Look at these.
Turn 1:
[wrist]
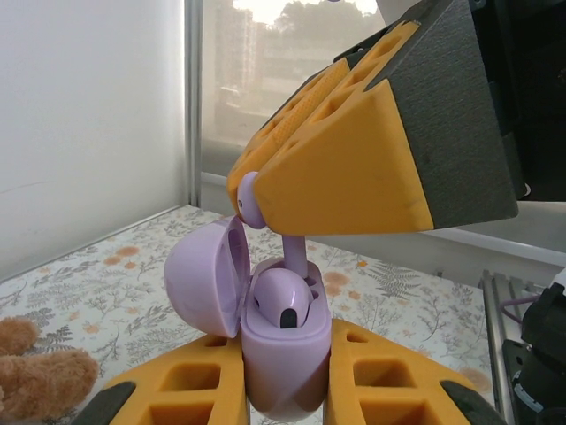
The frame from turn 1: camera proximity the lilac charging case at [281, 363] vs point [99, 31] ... lilac charging case at [281, 363]
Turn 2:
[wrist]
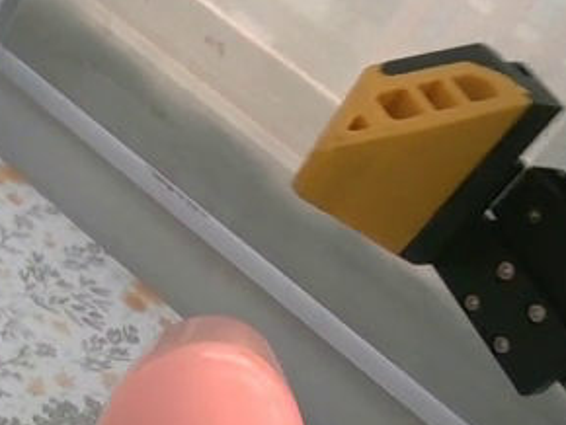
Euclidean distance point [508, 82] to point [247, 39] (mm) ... 649
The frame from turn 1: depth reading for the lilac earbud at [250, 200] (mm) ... 90
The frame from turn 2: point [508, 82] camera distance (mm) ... 210
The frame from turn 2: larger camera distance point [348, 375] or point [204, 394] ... point [348, 375]
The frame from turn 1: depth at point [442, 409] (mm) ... 54
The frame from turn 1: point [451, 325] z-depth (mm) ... 544
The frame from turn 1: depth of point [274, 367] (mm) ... 69
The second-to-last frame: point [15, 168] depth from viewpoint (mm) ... 575
